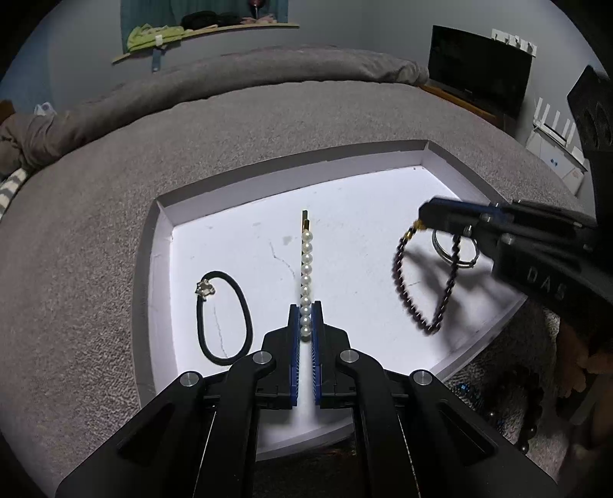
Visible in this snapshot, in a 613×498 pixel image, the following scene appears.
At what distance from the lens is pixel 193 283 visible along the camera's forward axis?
0.149 metres

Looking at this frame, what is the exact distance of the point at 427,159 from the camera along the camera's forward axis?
9.25 inches

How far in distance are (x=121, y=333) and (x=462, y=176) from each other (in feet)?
1.099

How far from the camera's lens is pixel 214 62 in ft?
1.562

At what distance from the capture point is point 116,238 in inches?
6.98

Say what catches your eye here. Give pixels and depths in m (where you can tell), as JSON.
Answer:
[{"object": "black hair tie", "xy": [222, 318]}, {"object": "pearl hair clip", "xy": [305, 268]}, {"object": "white tray", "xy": [161, 245], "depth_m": 0.158}, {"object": "bracelet", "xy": [406, 295]}, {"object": "silver ring", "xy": [473, 262]}, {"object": "grey bed cover", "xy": [96, 230]}]

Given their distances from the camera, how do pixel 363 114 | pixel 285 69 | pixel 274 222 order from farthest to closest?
pixel 285 69
pixel 363 114
pixel 274 222

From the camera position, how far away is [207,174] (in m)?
0.239

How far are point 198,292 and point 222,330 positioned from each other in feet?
0.107

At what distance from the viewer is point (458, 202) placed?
11.7 centimetres

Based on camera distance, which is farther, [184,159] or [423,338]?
[184,159]

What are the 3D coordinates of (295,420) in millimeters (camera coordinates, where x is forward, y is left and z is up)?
(97, 5, -84)

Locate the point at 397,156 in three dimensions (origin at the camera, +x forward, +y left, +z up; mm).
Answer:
(226, -99, 105)

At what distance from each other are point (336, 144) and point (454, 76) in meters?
1.477

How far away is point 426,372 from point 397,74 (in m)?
0.978

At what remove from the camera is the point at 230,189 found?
186 mm

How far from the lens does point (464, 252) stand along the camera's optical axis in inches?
6.52

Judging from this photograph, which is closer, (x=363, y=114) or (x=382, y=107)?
(x=363, y=114)
